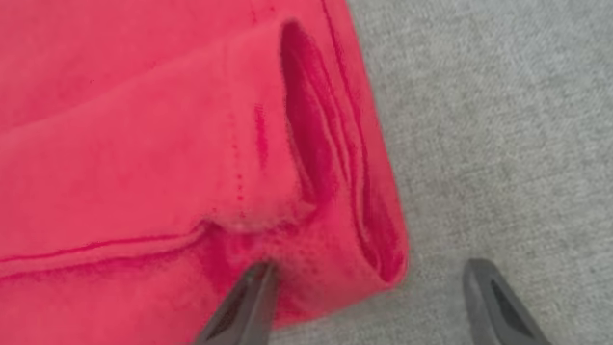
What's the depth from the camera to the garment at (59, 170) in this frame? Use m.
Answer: 0.134 meters
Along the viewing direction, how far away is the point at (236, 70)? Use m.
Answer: 0.116 meters
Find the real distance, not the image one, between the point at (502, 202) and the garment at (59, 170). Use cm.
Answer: 11.1 centimeters
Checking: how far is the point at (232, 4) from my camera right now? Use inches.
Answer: 5.2 inches
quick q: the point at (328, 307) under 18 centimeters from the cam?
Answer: Yes
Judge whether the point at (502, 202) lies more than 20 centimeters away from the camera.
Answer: No
